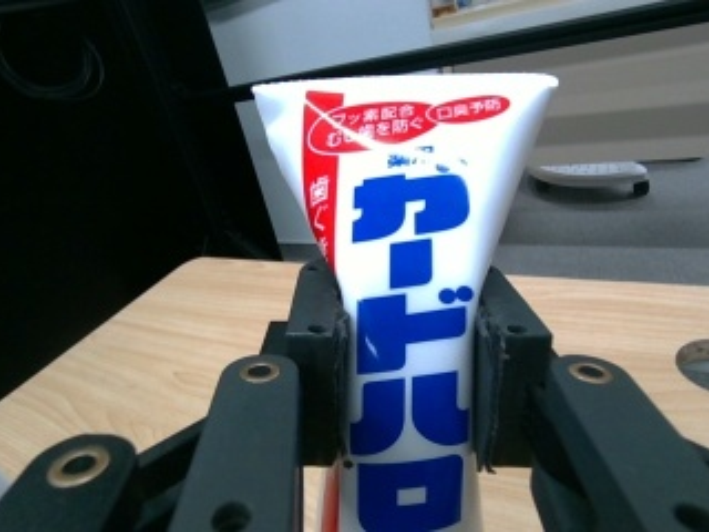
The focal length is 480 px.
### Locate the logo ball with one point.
Logo ball not found

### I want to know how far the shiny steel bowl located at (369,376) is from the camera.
No shiny steel bowl visible

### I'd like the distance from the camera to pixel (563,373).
About 7.0 cm

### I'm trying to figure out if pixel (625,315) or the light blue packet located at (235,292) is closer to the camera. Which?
Not visible

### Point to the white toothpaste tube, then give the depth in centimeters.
(406,291), 8.3 cm

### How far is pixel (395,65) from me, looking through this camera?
About 100.1 cm

